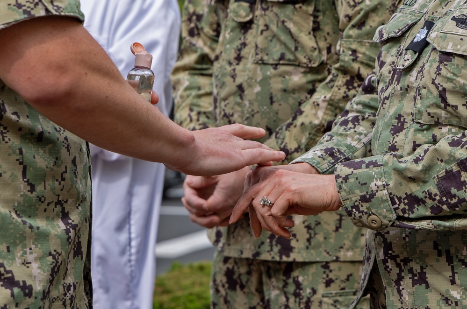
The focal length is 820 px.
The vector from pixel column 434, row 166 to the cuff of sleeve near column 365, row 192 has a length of 0.11 m.
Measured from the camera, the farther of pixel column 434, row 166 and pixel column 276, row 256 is pixel column 276, row 256.
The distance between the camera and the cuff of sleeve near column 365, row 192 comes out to 1.27 m.
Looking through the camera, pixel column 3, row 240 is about 1.11 m away.
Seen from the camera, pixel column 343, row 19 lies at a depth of 1.62 m.
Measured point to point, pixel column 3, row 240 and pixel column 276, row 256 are 0.70 m apart.
